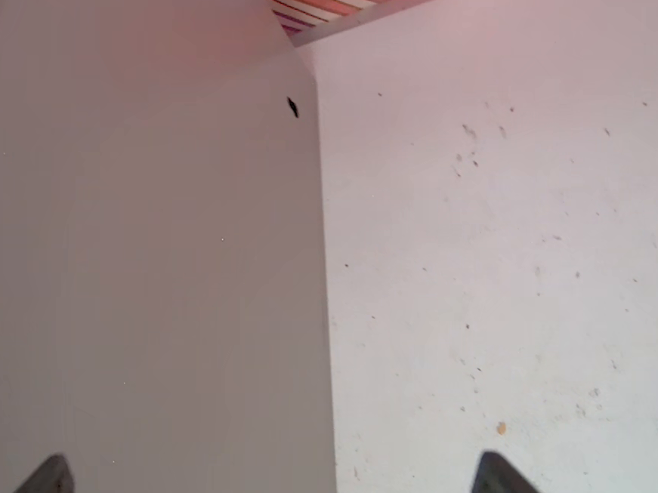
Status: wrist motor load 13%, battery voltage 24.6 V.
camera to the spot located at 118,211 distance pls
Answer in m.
Close to 0.218 meters.

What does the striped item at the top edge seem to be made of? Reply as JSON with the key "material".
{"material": "fabric or paper"}

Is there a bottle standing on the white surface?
No, there is no bottle on the white surface.

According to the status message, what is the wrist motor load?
The wrist motor load is 13%.

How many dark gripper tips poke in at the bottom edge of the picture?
Two gripper tips

